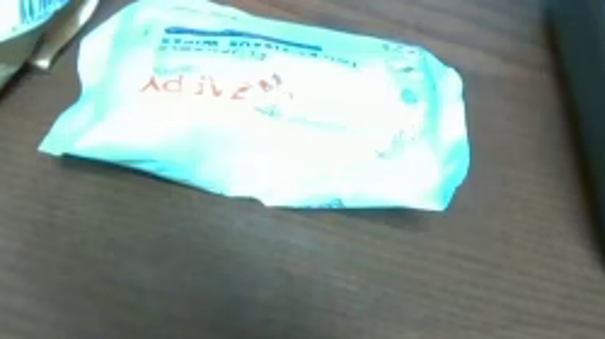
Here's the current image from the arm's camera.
From this photo, how wide is the light blue packet?
[A] 5.8 centimetres
[B] 3.6 centimetres
Answer: [A]
How long is the light blue packet, measured along its longest visible side?
[A] 12.7 centimetres
[B] 25.5 centimetres
[C] 9.0 centimetres
[D] 18.0 centimetres
Answer: [A]
